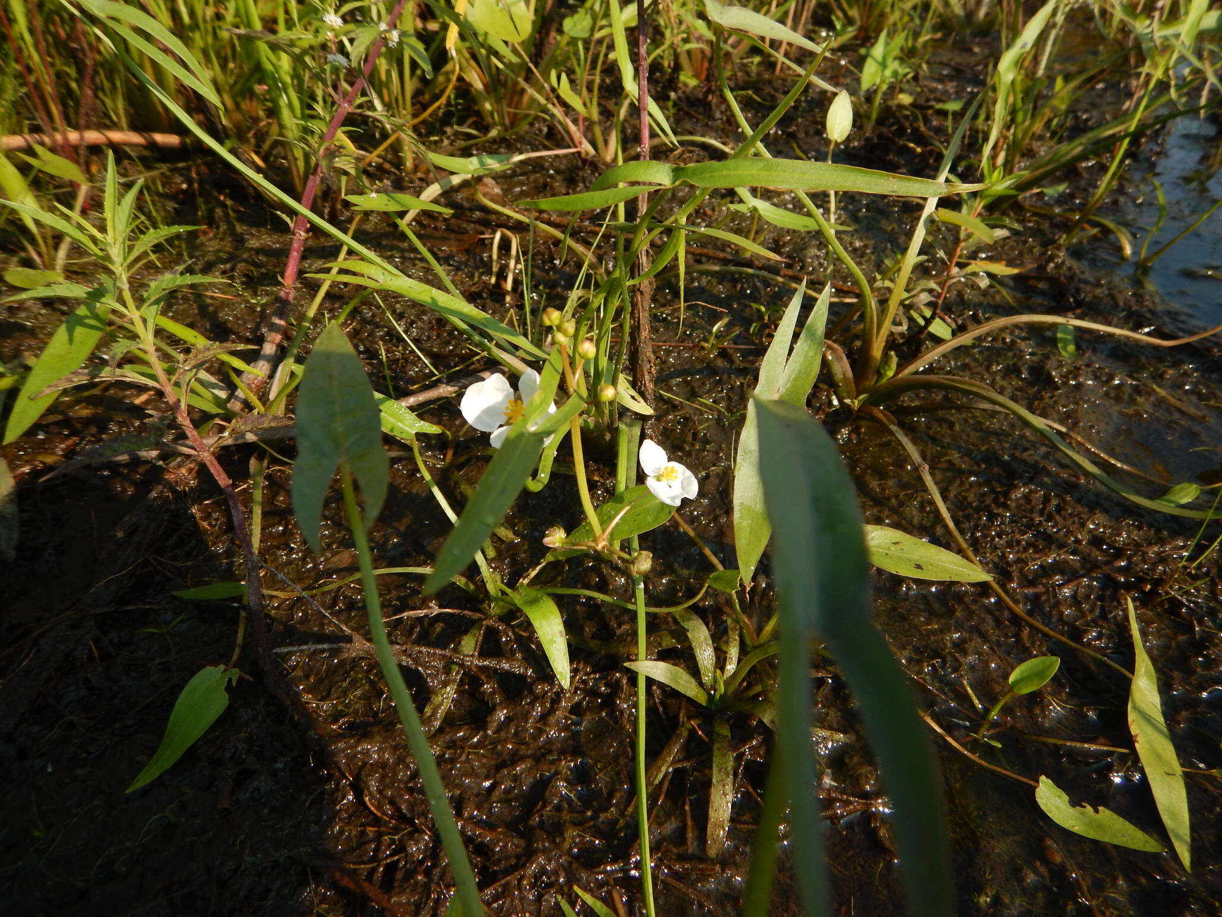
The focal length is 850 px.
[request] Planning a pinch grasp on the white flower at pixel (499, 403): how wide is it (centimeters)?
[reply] 2.6
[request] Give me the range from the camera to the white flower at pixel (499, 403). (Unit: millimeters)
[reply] 274
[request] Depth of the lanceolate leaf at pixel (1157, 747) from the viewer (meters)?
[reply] 0.262
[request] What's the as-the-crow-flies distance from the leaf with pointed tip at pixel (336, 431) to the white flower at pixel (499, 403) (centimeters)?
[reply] 9.6
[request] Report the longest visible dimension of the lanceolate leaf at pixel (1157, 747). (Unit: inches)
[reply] 3.4
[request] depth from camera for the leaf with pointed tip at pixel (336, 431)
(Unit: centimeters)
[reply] 18.1
